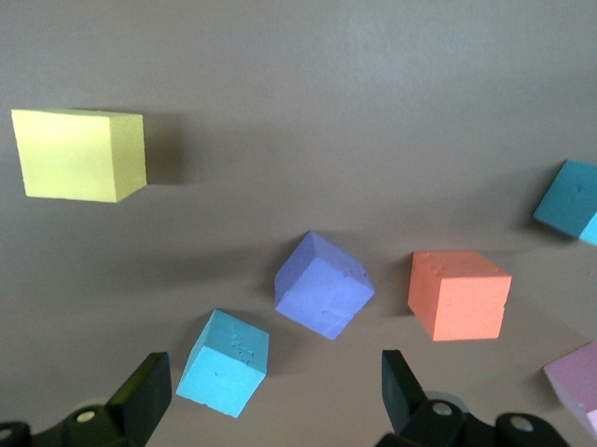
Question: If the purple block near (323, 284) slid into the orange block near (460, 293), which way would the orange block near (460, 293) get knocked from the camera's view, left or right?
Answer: Right

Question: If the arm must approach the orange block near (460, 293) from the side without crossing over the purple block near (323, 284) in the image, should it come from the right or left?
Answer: Right

